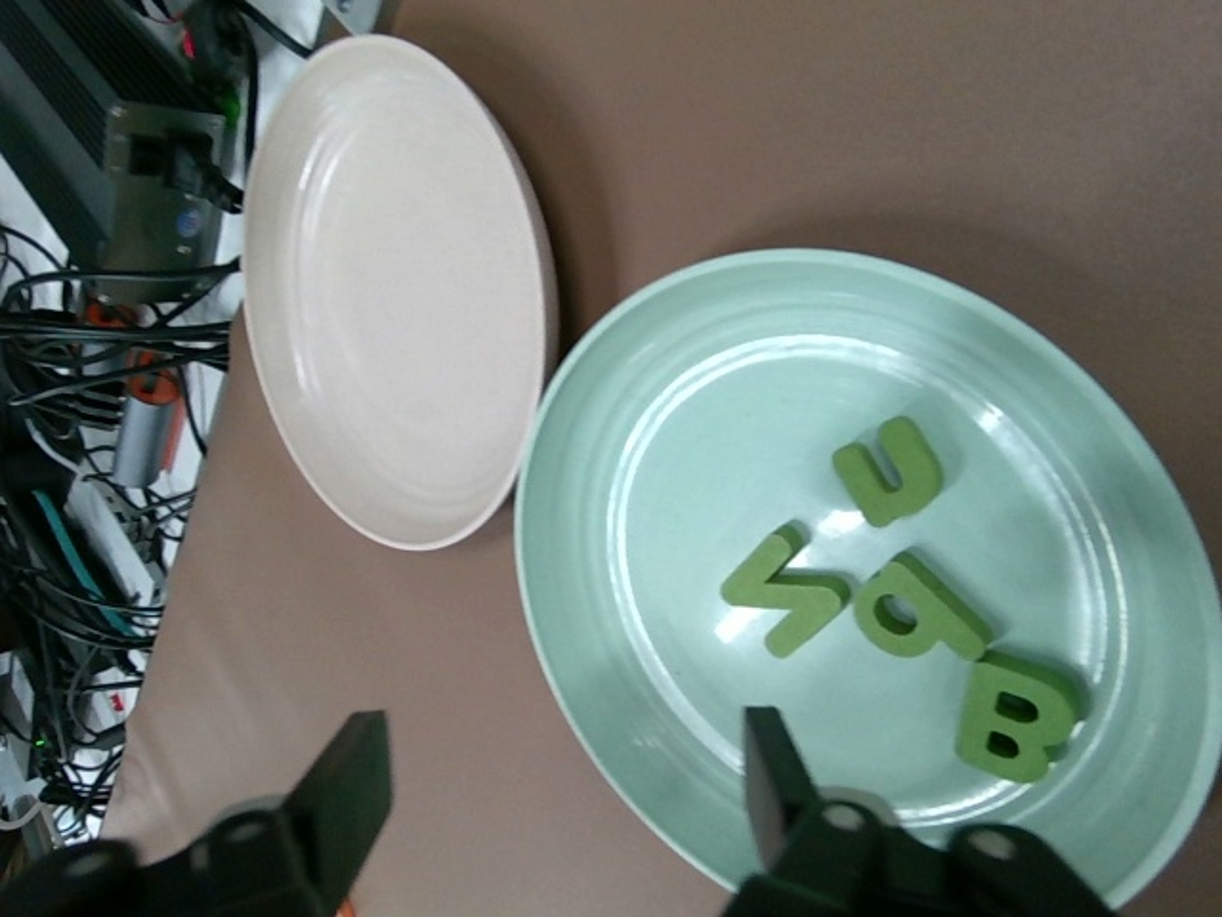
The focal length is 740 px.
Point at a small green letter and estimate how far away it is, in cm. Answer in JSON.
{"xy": [944, 619], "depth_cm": 19.1}
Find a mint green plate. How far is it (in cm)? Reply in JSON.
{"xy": [697, 415], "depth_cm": 23.0}
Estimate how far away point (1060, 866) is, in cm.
9.6
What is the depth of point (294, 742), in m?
0.48
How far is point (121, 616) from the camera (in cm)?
65.6
